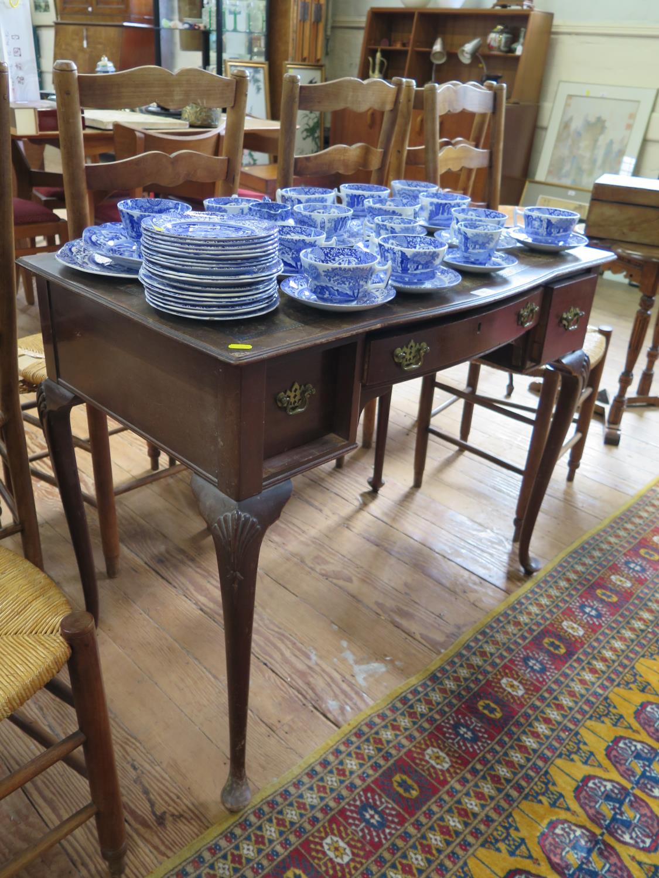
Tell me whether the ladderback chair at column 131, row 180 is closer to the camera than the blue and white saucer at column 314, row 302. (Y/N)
N.
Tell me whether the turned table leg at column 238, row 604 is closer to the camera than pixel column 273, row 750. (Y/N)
Y.
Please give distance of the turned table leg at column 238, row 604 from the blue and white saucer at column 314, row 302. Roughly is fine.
It's about 46 cm.
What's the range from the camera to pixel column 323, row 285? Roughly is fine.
That's 148 cm.
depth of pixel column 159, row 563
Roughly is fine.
Depth: 223 cm.
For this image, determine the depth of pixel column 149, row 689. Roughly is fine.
Maybe 186 cm.
